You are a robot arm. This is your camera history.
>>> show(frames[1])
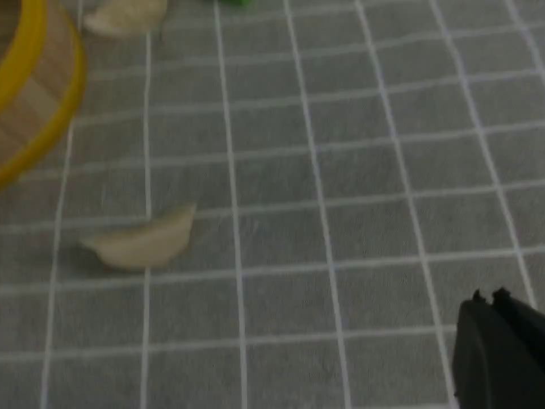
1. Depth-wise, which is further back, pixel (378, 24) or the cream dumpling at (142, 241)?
pixel (378, 24)
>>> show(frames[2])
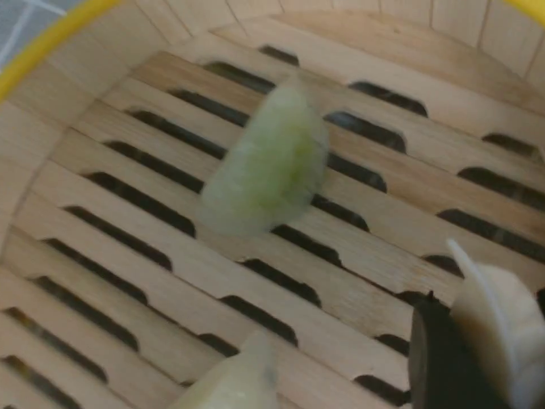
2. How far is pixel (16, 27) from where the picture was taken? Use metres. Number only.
0.268
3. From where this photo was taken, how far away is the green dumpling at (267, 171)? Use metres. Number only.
0.176
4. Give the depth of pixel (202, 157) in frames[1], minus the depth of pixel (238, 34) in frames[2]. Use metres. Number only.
0.101
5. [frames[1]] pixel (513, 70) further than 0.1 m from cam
yes
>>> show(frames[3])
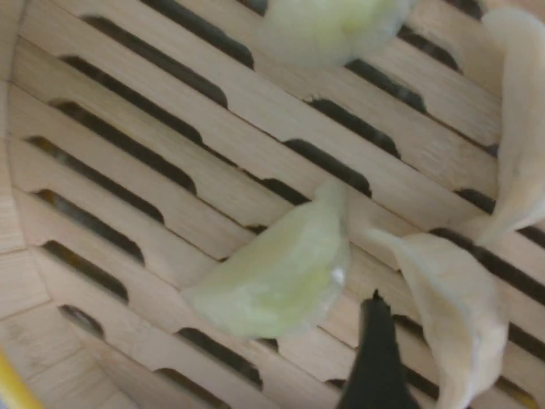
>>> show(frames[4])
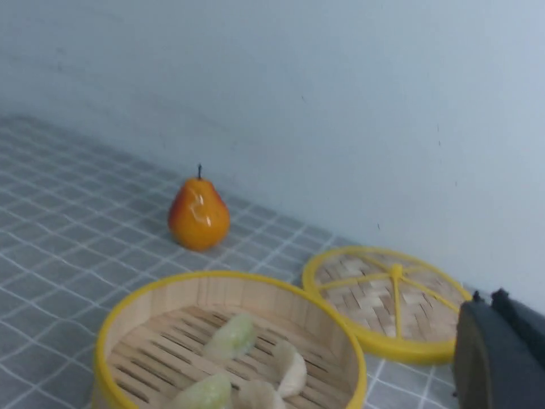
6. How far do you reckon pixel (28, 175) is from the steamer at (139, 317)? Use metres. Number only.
0.502
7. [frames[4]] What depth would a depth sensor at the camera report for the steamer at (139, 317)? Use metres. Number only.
0.478
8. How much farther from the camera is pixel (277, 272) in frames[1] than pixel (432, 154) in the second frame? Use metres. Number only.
0.097
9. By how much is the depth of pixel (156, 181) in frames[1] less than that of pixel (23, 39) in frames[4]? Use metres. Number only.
0.596
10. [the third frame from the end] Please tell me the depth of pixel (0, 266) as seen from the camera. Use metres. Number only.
0.190
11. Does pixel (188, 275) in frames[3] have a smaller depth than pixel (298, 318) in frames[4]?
yes
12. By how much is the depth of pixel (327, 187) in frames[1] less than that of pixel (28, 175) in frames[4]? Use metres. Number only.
0.572
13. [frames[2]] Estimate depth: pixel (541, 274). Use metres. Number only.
0.154
